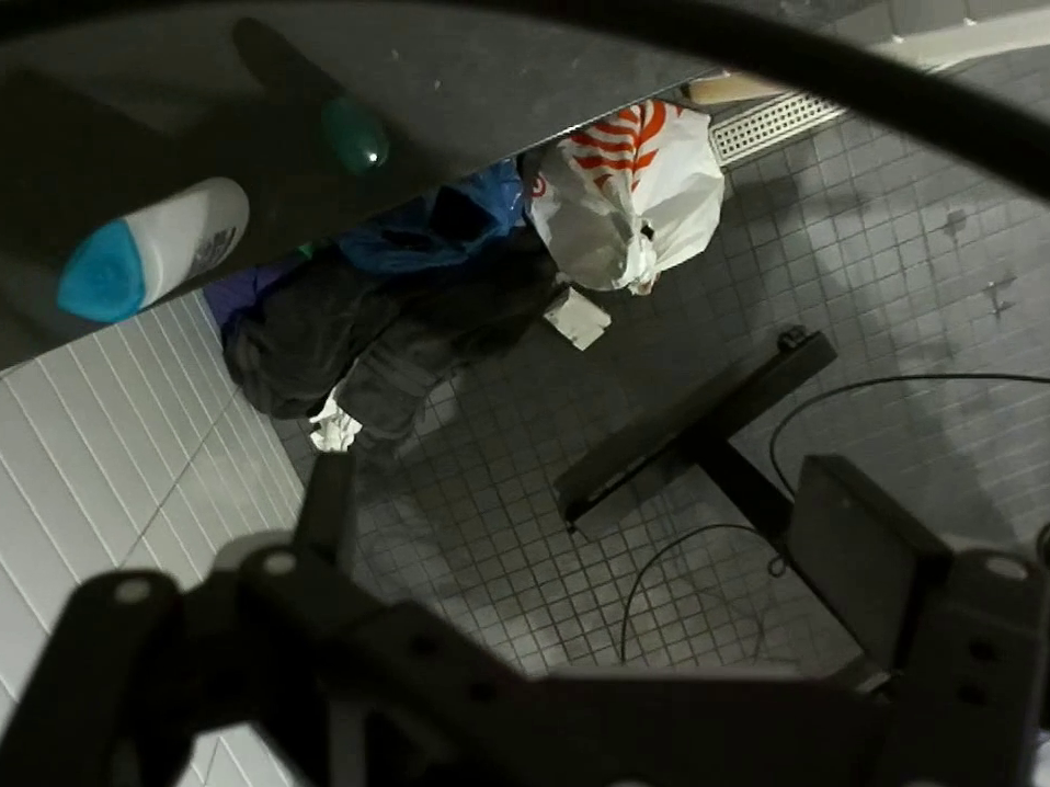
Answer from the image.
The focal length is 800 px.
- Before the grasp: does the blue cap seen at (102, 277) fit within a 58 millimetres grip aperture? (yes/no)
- Yes.
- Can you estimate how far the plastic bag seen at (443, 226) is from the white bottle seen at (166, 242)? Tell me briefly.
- About 937 millimetres.
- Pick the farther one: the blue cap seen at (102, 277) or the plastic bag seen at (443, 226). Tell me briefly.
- The plastic bag sits farther back.
